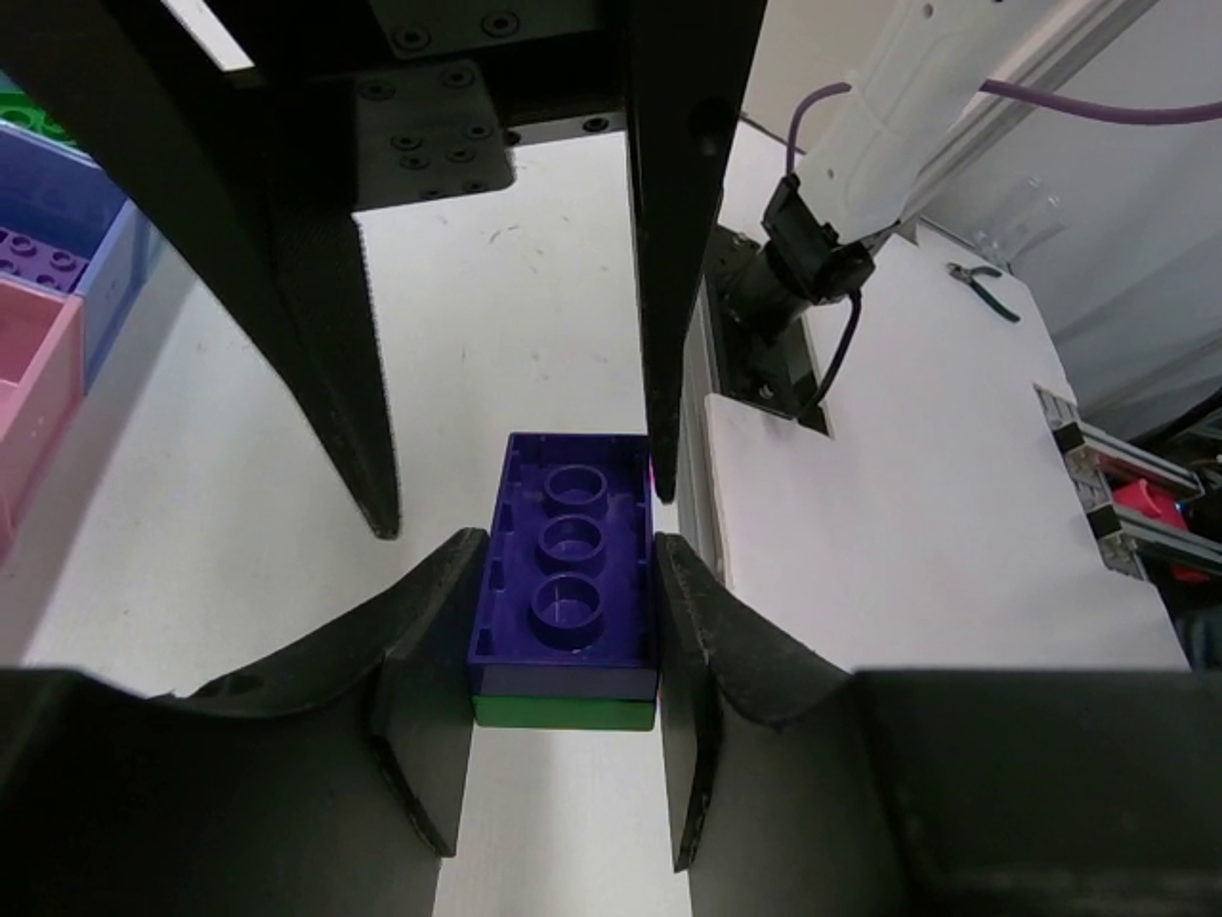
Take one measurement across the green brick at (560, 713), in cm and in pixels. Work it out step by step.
Real span ≈ 3.0 cm
Edge pixels: (476, 711), (653, 716)
Apparent span = √((653 - 476)² + (716 - 711)²) = 177 px
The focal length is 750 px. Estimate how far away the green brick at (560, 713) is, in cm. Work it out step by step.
Distance from the camera = focal length × real span / apparent span = 750 × 3.0 / 177 = 12.7 cm
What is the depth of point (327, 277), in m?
0.147
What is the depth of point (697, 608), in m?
0.102
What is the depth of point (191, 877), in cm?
5.0
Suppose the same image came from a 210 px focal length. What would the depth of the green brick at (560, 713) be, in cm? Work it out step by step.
Distance from the camera = focal length × real span / apparent span = 210 × 3.0 / 177 = 3.6 cm
